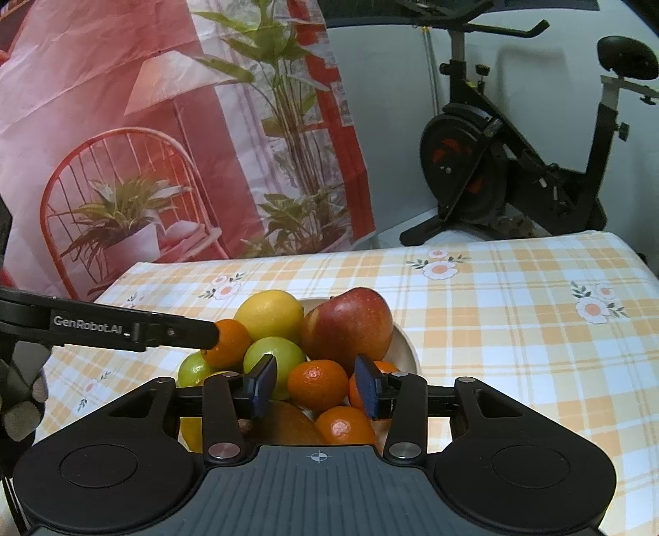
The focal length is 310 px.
1. Distance between pixel x=300, y=265 and pixel x=494, y=467 please
1: 0.364 m
2: 0.190 m
1
2. In this picture, how far from the camera is pixel x=494, y=467?
1: 0.046 m
2: 0.025 m
1
3. Range to pixel x=208, y=390?
1: 0.084 m
2: 0.161 m
1
4. Length of the straight line joining pixel x=208, y=390 and pixel x=74, y=333?
1: 0.078 m
2: 0.136 m
1
5. Pixel x=547, y=142 or pixel x=300, y=265: which one is nearer the camera?
1: pixel x=547, y=142
2: pixel x=300, y=265
2
6. am i right that pixel x=74, y=333 is further from camera than pixel x=458, y=59
1: Yes
2: No
2
